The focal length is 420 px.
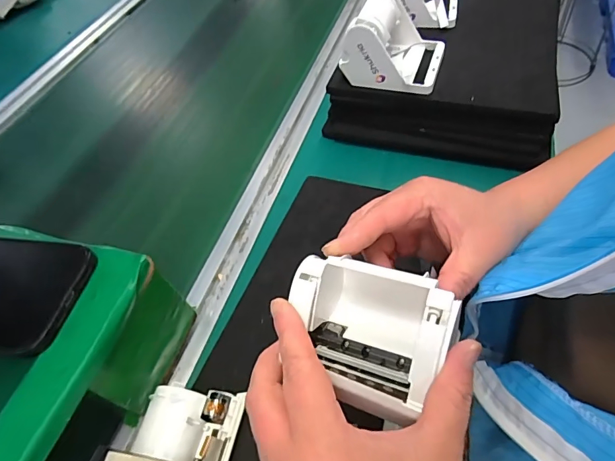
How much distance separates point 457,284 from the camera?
242 mm

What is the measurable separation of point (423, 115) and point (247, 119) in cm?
38.5

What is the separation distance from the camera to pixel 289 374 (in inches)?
8.28

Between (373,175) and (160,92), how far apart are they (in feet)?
1.359

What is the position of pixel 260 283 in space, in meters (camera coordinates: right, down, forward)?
(-0.043, 0.050, 0.415)

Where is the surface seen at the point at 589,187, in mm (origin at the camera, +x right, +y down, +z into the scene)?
(185, -28, 259)

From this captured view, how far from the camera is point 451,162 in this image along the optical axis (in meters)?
0.470

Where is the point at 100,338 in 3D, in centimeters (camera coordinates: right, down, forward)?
(-13.8, 7.2, 30.5)

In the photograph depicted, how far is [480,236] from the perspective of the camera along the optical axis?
0.256m

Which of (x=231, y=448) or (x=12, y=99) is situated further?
(x=12, y=99)

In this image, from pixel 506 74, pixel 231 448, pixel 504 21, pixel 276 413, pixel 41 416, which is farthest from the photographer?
pixel 504 21

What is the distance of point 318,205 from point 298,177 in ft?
0.180

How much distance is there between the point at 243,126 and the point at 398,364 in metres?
0.602

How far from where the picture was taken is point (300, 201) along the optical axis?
46.1 centimetres

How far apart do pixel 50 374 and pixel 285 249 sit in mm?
205

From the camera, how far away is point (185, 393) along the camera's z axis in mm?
323

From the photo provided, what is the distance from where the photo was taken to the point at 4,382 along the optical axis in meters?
0.291

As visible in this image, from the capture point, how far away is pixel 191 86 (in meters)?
0.729

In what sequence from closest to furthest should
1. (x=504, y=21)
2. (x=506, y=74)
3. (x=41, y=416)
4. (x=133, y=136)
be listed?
(x=41, y=416) → (x=506, y=74) → (x=504, y=21) → (x=133, y=136)

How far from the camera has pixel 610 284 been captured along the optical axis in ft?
0.579

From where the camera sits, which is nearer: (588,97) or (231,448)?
(231,448)

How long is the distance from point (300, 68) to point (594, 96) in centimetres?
145.6

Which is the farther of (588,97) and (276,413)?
(588,97)
